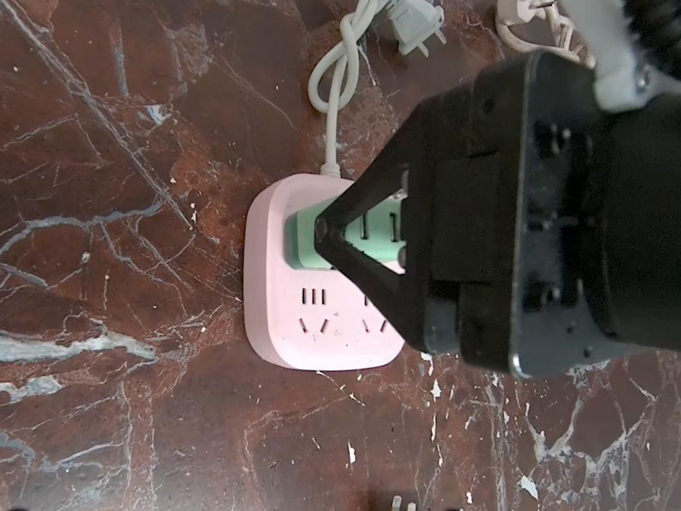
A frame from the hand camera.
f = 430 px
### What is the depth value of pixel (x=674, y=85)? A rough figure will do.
approx. 12 centimetres

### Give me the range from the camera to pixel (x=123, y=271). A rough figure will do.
approx. 20 centimetres

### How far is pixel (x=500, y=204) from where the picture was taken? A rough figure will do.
approx. 11 centimetres

